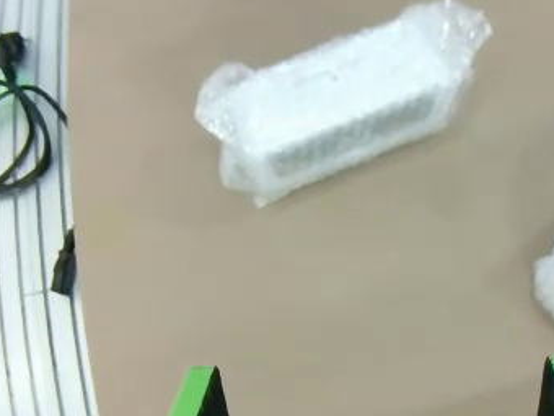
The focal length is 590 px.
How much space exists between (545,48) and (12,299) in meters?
0.549

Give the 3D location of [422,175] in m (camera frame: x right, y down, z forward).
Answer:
(0.099, -0.022, 0.397)

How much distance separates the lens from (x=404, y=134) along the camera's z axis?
383mm

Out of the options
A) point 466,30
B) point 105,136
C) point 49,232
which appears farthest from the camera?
point 49,232

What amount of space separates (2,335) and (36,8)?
15.12 inches

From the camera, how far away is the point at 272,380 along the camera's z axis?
1.243ft

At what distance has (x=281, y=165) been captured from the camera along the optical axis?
1.183 feet

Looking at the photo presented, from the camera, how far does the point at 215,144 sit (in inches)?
16.94

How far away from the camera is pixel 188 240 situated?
41.4 centimetres

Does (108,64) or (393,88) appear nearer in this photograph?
(393,88)

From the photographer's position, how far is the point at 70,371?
54.1 cm

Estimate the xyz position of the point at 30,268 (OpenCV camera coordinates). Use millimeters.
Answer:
(-256, 61, 578)

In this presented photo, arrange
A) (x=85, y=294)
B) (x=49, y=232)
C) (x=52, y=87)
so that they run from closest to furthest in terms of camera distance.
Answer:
(x=85, y=294)
(x=49, y=232)
(x=52, y=87)

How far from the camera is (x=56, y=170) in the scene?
604 mm

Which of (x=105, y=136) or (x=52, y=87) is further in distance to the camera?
(x=52, y=87)

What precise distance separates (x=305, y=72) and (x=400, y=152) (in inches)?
3.92

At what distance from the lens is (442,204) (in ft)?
1.279

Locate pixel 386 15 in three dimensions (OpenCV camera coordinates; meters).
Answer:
(0.081, -0.148, 0.435)

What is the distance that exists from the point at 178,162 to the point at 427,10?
205mm

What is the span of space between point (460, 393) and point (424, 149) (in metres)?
0.168

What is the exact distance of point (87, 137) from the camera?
45.2 cm

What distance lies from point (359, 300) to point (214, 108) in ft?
0.505

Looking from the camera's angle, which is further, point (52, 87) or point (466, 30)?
point (52, 87)
